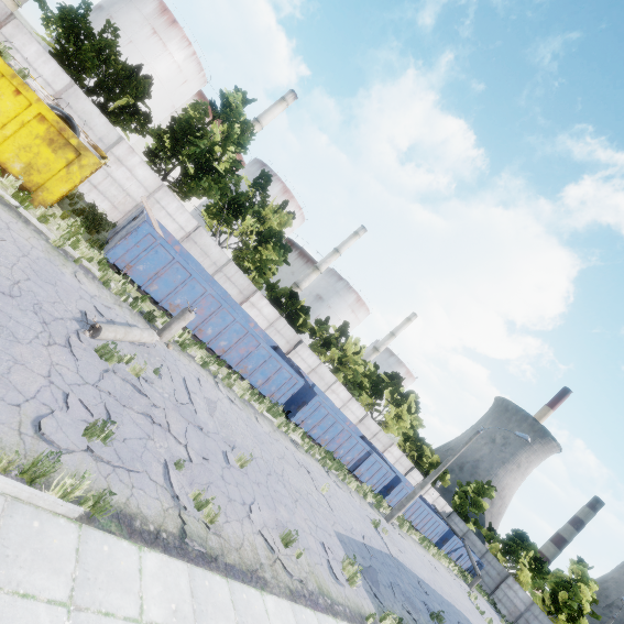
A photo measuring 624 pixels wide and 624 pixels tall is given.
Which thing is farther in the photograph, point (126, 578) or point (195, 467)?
point (195, 467)

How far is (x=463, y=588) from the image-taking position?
1251 inches

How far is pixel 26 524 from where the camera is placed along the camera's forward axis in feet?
13.3

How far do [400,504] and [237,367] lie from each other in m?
15.3

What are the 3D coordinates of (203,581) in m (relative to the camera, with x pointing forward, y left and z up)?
(5.83, 1.78, -4.34)

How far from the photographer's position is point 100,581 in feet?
14.3

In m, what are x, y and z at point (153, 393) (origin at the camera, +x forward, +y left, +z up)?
(8.95, 4.07, -2.06)

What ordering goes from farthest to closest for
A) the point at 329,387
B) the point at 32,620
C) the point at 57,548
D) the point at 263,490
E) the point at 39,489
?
the point at 329,387
the point at 263,490
the point at 39,489
the point at 57,548
the point at 32,620

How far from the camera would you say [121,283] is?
12971 millimetres

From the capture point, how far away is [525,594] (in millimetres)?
41389

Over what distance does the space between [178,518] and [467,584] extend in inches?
1592

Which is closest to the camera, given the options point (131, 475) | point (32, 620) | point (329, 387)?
point (32, 620)

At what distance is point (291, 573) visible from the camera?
8.23 meters

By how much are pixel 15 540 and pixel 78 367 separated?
12.6ft

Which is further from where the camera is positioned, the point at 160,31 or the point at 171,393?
the point at 160,31

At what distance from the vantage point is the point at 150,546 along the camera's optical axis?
17.7 ft

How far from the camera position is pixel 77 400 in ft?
20.3

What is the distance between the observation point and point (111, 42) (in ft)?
61.6

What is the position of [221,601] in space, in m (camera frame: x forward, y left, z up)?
(5.88, 1.48, -4.68)

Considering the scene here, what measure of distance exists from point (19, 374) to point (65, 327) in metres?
2.39

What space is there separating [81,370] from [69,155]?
8.26 meters

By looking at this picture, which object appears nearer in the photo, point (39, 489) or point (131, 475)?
point (39, 489)

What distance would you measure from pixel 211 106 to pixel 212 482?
21036 mm
